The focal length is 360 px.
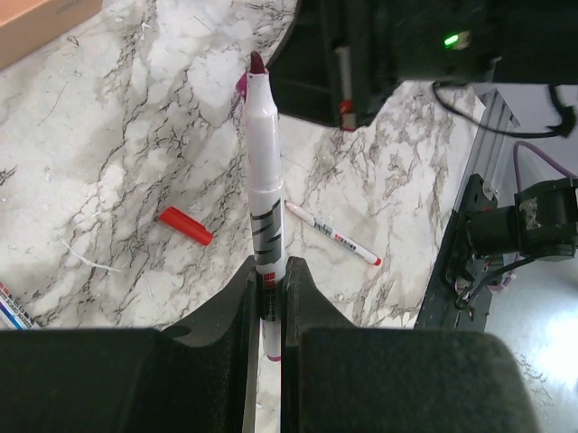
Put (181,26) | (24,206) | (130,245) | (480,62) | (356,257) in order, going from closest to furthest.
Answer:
(480,62), (24,206), (130,245), (181,26), (356,257)

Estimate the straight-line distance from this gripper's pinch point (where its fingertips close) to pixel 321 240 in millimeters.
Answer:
200

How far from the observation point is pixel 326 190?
0.36 m

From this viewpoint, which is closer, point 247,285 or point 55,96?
point 247,285

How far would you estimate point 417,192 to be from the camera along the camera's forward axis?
45.2 centimetres

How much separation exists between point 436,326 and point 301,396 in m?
0.45

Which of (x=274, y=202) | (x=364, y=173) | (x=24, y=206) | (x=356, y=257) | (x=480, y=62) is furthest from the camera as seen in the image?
(x=364, y=173)

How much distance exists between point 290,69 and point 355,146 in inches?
7.51

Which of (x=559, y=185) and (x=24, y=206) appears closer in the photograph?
(x=24, y=206)

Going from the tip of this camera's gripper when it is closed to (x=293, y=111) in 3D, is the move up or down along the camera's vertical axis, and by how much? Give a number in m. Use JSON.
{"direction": "up", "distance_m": 0.092}

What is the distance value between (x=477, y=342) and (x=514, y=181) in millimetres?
701

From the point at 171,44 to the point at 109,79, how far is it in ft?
0.21

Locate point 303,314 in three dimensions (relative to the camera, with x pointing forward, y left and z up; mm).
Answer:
(85, -3, -22)

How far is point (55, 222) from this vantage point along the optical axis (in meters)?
0.22

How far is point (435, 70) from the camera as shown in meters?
0.17

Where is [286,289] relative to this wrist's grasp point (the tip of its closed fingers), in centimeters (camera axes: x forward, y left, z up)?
(-4.1, -0.5, -0.2)

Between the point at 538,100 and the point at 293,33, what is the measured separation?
0.60 m

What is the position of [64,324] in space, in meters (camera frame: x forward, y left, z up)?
(0.216, 0.140, -0.064)

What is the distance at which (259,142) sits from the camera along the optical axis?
0.282 ft

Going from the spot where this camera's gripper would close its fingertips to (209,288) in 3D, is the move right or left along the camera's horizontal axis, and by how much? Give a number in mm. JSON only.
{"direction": "left", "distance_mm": 57}

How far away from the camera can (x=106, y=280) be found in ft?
0.77

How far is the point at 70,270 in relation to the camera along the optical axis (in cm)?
22.3

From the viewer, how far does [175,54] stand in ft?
0.96

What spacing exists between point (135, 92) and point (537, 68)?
0.837 ft

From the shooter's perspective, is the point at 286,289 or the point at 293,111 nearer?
the point at 286,289

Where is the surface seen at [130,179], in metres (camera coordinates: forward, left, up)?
(0.253, 0.116, 0.030)

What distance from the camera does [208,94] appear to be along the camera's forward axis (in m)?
0.30
